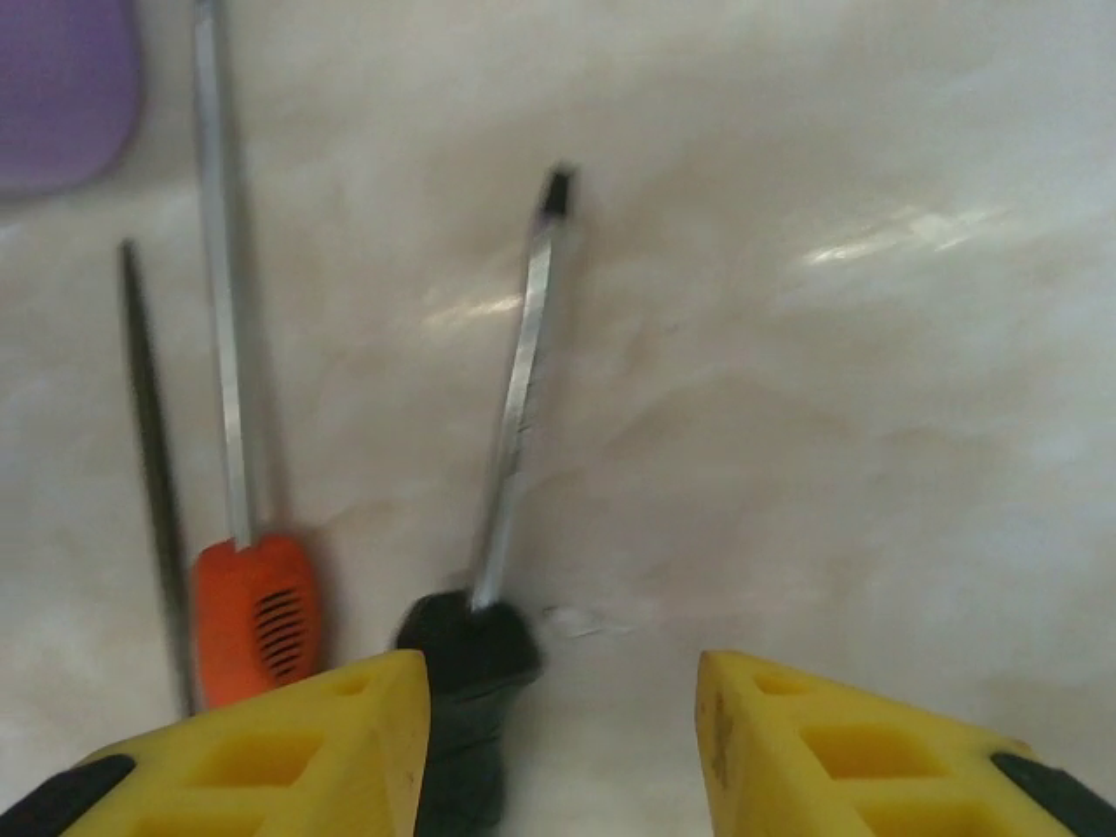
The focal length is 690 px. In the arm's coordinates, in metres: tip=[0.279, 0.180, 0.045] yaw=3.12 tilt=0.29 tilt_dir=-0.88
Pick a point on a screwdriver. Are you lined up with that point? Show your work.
Screwdriver: pixel (475, 640)
Spot straight below the gripper: (597, 570)
Offset right in the image ≈ -0.020 m
Offset up in the image ≈ -0.009 m
Image right, in the arm's axes = (cos(yaw), sin(yaw)) = (cos(3.12), sin(3.12)) = (-1.000, 0.022)
Image up, in the arm's axes = (-sin(yaw), cos(yaw)) = (-0.022, -1.000)
Move = offset right * image right + offset up * image up = -0.020 * (-1.000, 0.022) + (-0.009) * (-0.022, -1.000) = (0.020, 0.009) m
New position = tip + move = (0.279, 0.180) + (0.020, 0.009) = (0.299, 0.189) m
Length of the move = sqrt(0.020^2 + 0.009^2) = 0.022 m
Lined up (within 0.02 m)? 0.022 >= 0.02, so no
